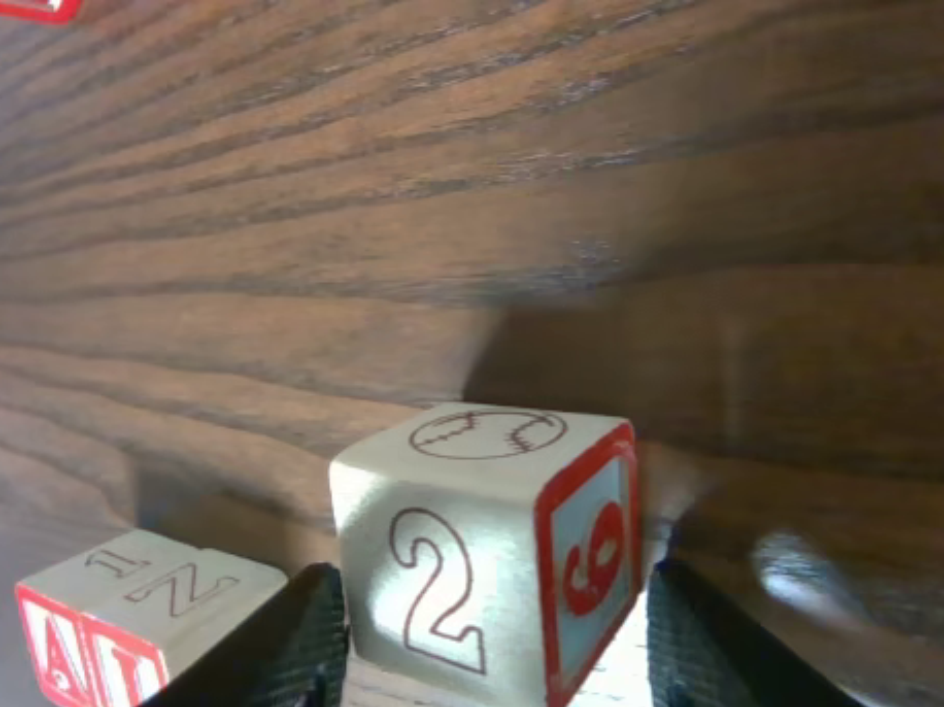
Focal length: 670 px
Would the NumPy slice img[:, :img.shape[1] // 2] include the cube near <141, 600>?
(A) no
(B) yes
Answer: B
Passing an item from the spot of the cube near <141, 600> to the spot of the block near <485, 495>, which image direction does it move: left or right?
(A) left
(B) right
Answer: B
